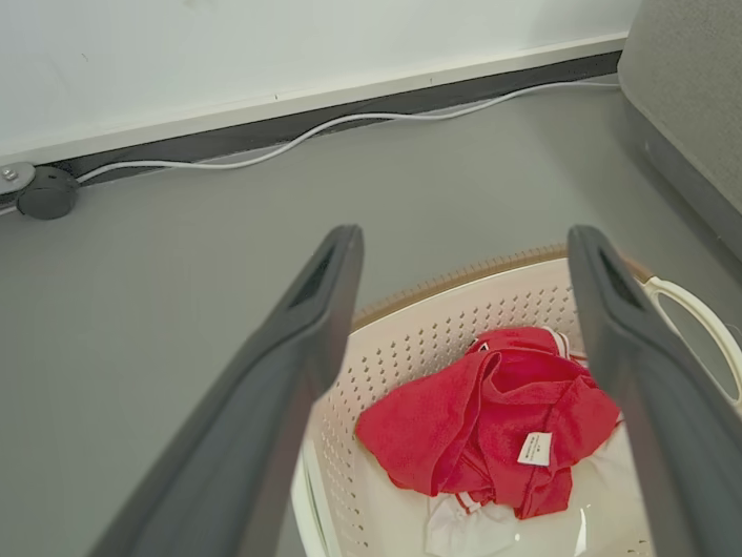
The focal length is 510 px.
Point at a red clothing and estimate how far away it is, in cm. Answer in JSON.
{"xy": [445, 428], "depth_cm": 37.2}
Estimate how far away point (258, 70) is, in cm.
55.5
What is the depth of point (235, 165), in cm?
58.7
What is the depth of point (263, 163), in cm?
59.4
